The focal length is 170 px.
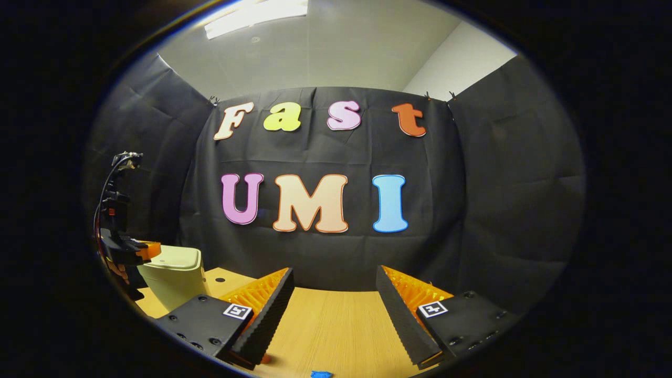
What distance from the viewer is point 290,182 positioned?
788mm

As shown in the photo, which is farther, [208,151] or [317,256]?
[208,151]

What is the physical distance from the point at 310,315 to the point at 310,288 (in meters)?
0.224

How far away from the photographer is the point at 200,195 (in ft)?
2.848

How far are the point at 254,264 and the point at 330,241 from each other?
421mm

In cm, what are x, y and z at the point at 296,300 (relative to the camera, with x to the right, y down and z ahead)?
(-14.5, 45.4, 61.9)

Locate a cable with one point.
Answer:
[106,181]

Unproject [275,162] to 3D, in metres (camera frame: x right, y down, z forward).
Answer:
(-0.275, -0.244, 0.809)

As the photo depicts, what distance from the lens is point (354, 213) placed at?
2.439ft

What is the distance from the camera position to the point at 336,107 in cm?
86.2

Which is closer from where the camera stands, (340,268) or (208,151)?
(340,268)

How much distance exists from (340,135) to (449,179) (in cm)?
62.4

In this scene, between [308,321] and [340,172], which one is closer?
[308,321]

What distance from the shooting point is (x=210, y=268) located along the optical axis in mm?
801

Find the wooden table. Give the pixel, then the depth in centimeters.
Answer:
(336, 325), 45.3 centimeters

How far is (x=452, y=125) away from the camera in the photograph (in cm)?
81.1

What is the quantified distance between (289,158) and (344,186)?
0.318 meters

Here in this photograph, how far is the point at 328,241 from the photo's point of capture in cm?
73.9

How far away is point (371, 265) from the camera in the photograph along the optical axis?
71.4cm
